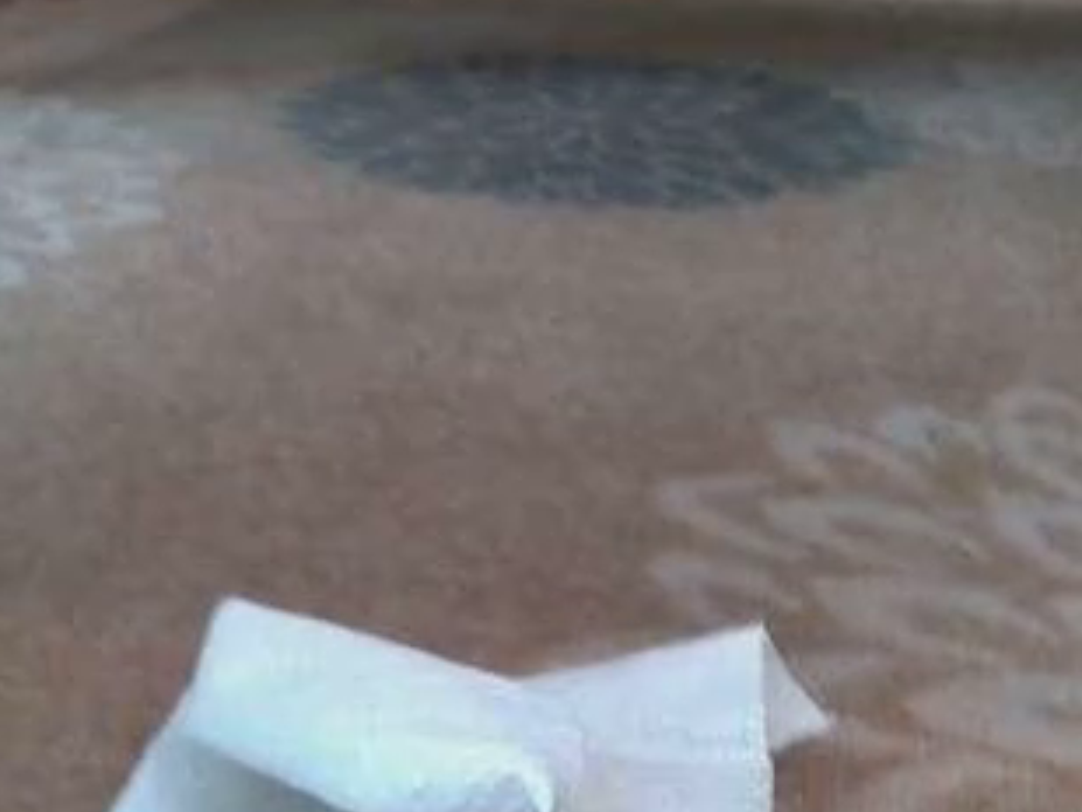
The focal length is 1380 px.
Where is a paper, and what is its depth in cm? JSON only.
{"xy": [327, 761], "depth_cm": 26.4}
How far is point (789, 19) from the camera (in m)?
1.124
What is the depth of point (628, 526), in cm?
40.0
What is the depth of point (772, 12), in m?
1.156
